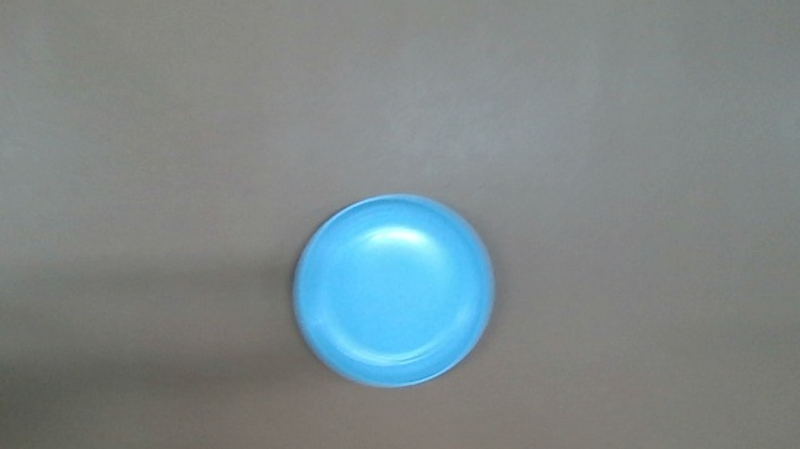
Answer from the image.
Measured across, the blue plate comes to 0.205 meters.
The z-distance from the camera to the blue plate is 0.593 meters.
